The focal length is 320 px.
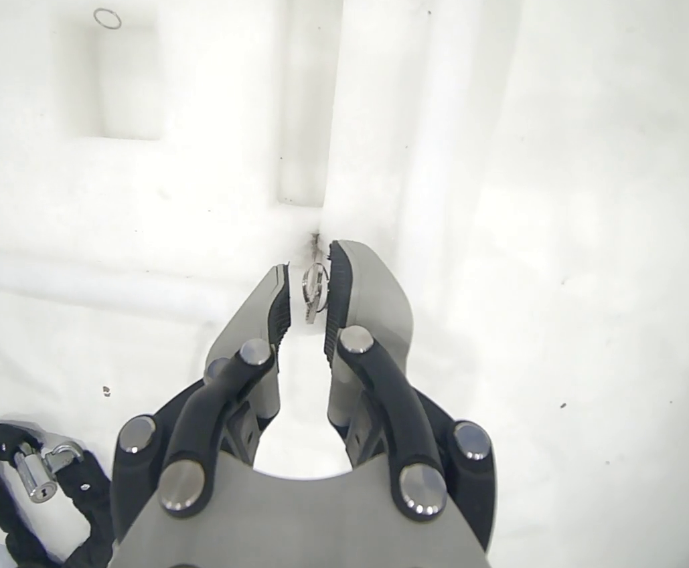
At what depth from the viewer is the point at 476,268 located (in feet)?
0.580

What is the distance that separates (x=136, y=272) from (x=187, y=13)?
142mm

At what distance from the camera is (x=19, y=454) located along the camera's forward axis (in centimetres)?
22.1

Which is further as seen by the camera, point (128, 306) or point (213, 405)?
point (128, 306)

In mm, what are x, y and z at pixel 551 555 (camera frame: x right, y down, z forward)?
(165, 216, 258)

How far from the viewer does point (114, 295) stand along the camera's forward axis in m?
0.190

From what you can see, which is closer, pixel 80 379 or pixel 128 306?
pixel 128 306

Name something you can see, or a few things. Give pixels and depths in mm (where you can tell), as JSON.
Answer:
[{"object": "foam block", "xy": [30, 207], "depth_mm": 169}, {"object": "key", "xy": [311, 294]}]

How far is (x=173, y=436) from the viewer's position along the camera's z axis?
63mm

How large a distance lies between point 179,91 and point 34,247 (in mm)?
142

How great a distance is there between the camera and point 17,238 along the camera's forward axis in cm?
17.7

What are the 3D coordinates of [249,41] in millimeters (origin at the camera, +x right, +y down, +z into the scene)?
(-44, -112, 134)

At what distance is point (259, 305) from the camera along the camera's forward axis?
0.107 m

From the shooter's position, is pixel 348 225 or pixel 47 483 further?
pixel 47 483

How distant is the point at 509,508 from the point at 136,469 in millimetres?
272

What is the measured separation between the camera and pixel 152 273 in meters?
0.183

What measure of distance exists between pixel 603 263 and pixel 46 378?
37.7 centimetres

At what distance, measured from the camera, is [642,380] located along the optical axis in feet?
0.642
